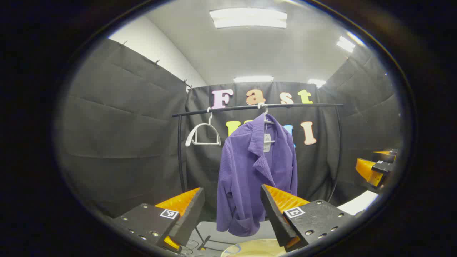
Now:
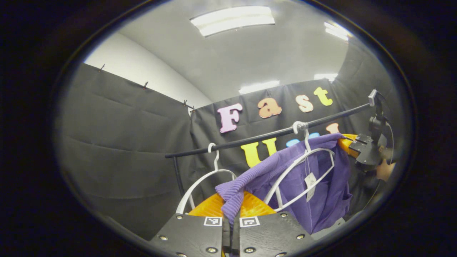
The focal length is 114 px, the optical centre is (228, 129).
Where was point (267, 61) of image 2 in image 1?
[267, 58]
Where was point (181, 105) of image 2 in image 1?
[181, 83]
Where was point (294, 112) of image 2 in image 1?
[275, 104]
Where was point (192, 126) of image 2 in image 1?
[188, 102]
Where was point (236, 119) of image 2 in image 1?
[226, 101]
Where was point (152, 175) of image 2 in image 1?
[149, 137]
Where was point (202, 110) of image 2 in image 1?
[199, 90]
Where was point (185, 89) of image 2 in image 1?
[188, 70]
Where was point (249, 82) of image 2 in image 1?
[245, 73]
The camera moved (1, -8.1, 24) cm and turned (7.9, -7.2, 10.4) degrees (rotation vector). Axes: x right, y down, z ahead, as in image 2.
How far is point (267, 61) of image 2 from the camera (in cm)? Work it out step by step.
Same point in image 1: (267, 58)
Lens distortion: too large to triangulate
Depth by eye: about 179.6 cm
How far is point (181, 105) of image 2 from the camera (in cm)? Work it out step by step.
Same point in image 1: (181, 83)
Lens distortion: too large to triangulate
Depth by eye: about 133.9 cm
